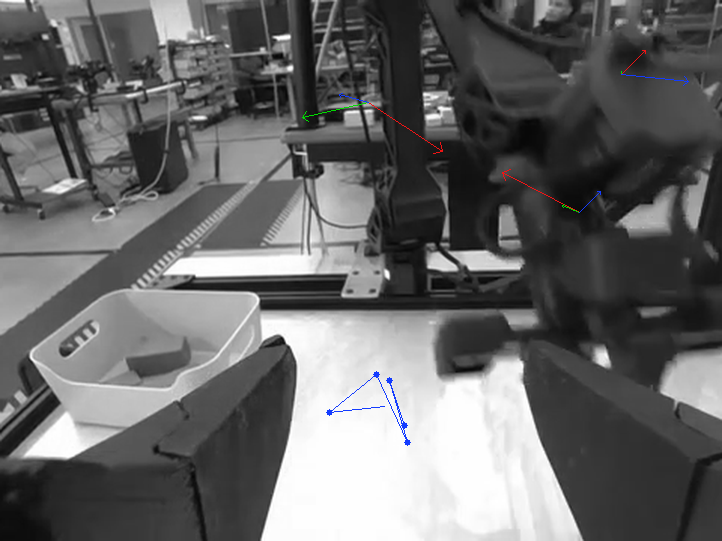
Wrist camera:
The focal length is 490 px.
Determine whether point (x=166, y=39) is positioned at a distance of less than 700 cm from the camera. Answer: Yes
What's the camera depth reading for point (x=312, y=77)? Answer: The camera is 106.9 cm from point (x=312, y=77).
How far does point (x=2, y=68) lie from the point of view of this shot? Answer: I'd say 376.5 cm.
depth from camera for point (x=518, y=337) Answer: Maybe 28.0 cm.
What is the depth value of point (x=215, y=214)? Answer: It's 385.2 cm away.
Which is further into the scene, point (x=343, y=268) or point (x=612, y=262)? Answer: point (x=343, y=268)
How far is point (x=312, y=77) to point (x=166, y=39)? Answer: It's about 482.5 cm.
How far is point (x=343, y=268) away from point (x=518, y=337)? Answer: 50.1 cm or so.
